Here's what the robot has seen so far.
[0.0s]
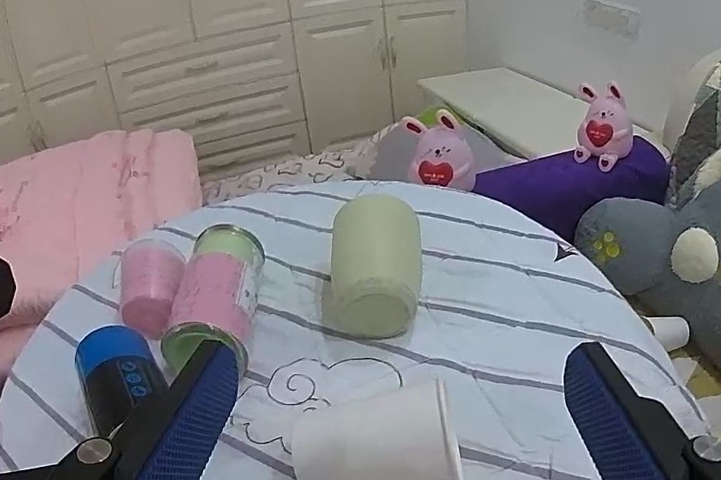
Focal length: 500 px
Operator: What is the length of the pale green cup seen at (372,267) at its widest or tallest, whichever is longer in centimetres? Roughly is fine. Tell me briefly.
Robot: I'd say 12 cm.
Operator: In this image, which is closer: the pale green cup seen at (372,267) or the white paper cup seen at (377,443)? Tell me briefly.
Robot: The white paper cup.
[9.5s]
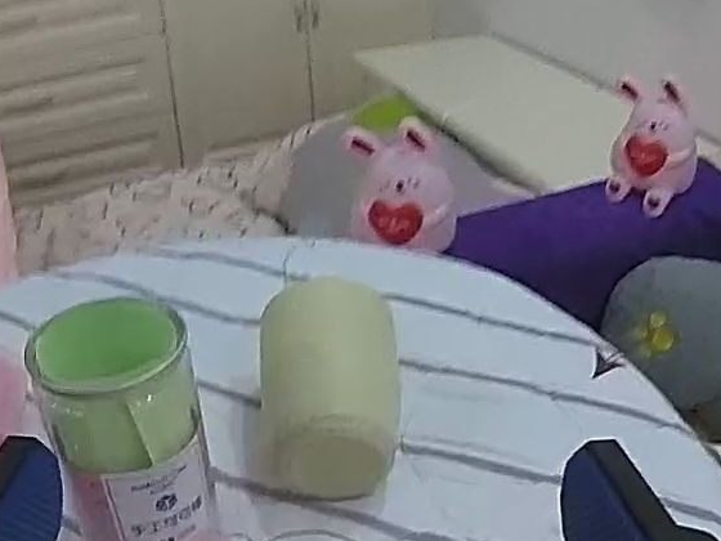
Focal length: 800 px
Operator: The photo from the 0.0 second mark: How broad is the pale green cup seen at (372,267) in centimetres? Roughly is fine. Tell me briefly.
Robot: Probably around 7 cm.
